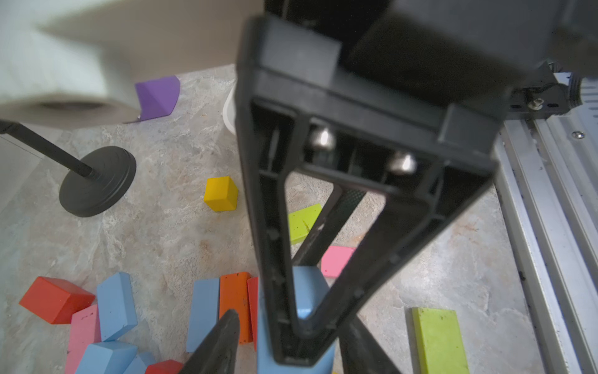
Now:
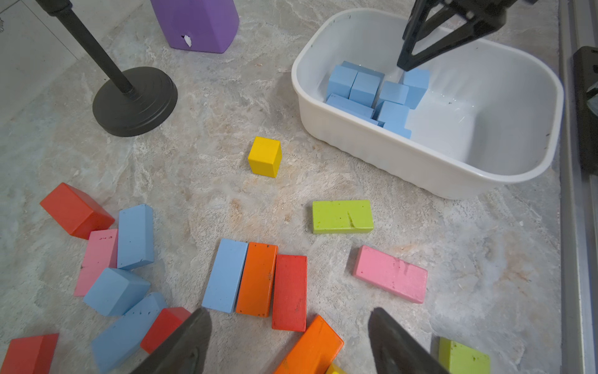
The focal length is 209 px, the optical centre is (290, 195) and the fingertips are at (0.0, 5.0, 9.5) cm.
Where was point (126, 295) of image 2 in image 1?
[112, 365]
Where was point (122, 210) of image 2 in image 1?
[99, 285]
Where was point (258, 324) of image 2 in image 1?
[245, 352]
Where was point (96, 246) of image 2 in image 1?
[79, 327]
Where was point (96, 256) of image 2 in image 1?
[80, 336]
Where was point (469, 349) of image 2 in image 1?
[436, 310]
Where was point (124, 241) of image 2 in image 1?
[105, 313]
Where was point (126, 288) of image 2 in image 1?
[111, 358]
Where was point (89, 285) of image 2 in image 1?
[75, 366]
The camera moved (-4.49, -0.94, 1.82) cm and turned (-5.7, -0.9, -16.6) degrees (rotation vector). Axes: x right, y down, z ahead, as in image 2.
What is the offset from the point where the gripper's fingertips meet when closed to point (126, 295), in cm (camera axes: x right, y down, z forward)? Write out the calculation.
Match in image 1: (112, 365)
Lens distortion: small
With the camera's turn undone = (112, 365) rotated by (5.7, 0.9, 16.6) degrees = (93, 280)
Shift in x = 93 − 126 = -33 px
Pixels from centre = 93 − 290 = -197 px
Depth = (focal length × move right − pixels from centre × move ahead) / shift = (209 × (-4.49) − (-197) × 1.82) / (-33) = (-938.41 − (-358.54)) / (-33) = -579.87 / (-33) = 17.6 cm
Right of the camera ≈ -13.8 cm
Down from the camera ≈ 7.8 cm
From the fingertips = (right, down, depth) − fingertips = (-13.8, 7.8, 17.6) − (0.0, 5.0, 9.5) = (-13.8, 2.8, 8.1) cm
Between the fingers? no
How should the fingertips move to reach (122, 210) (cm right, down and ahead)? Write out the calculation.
Match in image 1: (99, 285)
Lens distortion: small
With the camera's turn undone = (99, 285) rotated by (5.7, 0.9, 16.6) degrees = (95, 206)
Shift in x = 95 − 122 = -27 px
Pixels from centre = 95 − 290 = -195 px
Depth = (focal length × move right − pixels from centre × move ahead) / shift = (209 × (-4.49) − (-195) × 1.82) / (-27) = (-938.41 − (-354.9)) / (-27) = -583.51 / (-27) = 21.6 cm
Right of the camera ≈ -17.4 cm
Down from the camera ≈ 1.4 cm
From the fingertips = (right, down, depth) − fingertips = (-17.4, 1.4, 21.6) − (0.0, 5.0, 9.5) = (-17.4, -3.6, 12.1) cm
Between the fingers? no
